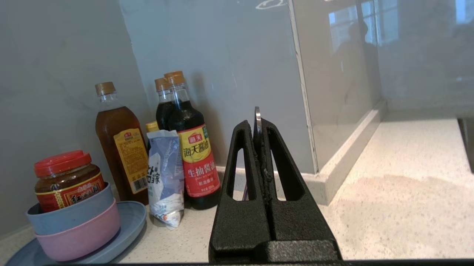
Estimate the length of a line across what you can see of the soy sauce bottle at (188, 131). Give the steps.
True size ≈ 25.0 cm
Opposite edges: (172, 72), (209, 207)
Apparent size = √((209 - 172)² + (207 - 72)²) = 140 px
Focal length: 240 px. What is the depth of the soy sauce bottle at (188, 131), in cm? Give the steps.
Depth = focal length · true size / apparent size = 240 · 25.0 / 140 = 42.9 cm
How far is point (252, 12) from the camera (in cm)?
36.7
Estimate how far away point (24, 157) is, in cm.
44.3
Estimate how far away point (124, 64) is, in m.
0.59
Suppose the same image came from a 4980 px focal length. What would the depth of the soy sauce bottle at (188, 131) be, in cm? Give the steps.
Depth = focal length · true size / apparent size = 4980 · 25.0 / 140 = 889.3 cm
